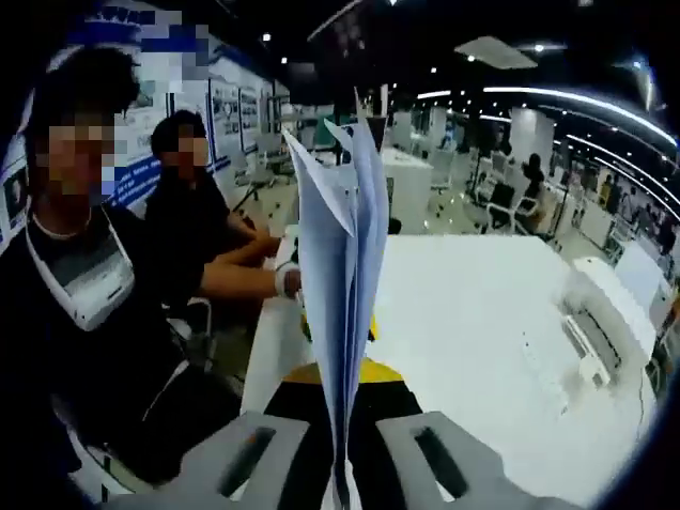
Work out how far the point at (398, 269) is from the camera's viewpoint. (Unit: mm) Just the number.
439

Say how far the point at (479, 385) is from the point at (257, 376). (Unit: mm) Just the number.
397

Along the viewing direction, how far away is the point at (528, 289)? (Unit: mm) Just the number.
380

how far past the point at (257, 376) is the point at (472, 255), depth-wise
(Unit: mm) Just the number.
106

